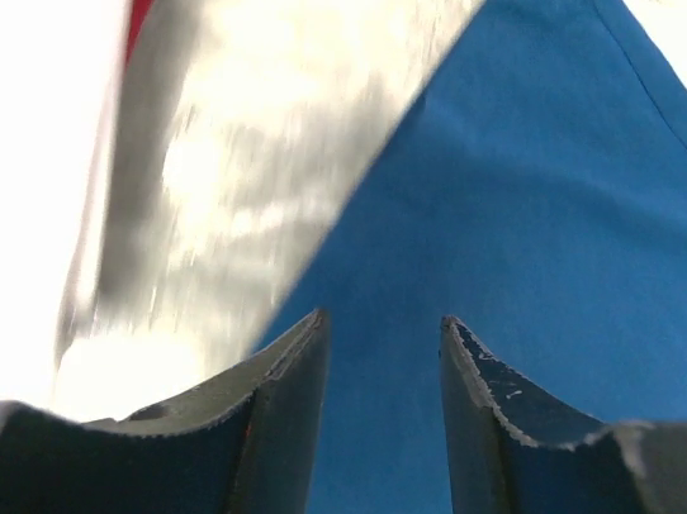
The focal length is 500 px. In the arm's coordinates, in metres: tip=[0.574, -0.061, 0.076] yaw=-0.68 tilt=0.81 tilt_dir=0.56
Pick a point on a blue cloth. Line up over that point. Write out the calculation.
Blue cloth: pixel (555, 200)
Where the gripper would land: (349, 296)
Error right in the picture ≈ 0.087 m
Error up in the picture ≈ 0.038 m
Picture right, in the arm's axes = (cos(yaw), sin(yaw)) = (cos(-0.68), sin(-0.68)) = (0.778, -0.629)
Picture up, in the arm's axes = (-sin(yaw), cos(yaw)) = (0.629, 0.778)
Move = error right · picture right + error up · picture up = 0.087 · (0.778, -0.629) + 0.038 · (0.629, 0.778) = (0.092, -0.025) m
Target = tip + move = (0.574, -0.061) + (0.092, -0.025) = (0.666, -0.086) m
Distance to move = √(0.092² + (-0.025)²) = 0.095 m
Lined up before moving (within 0.02 m)? 0.095 ≥ 0.02, so no
